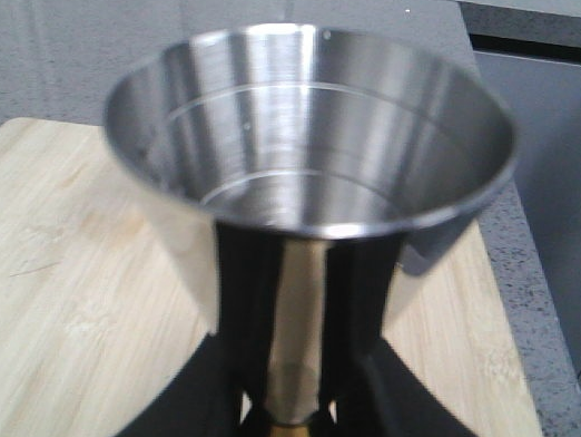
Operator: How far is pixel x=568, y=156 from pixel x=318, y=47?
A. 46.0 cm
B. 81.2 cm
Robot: B
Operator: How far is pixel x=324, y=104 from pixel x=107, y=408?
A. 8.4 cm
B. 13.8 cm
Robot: B
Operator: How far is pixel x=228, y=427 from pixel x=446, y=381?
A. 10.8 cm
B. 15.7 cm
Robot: B
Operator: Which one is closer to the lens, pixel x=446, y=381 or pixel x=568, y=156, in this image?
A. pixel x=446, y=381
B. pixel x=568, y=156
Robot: A
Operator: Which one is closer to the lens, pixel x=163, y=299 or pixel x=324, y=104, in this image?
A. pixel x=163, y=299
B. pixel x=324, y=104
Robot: B
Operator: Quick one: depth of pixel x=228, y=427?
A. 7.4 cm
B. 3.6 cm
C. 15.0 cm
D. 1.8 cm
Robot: A
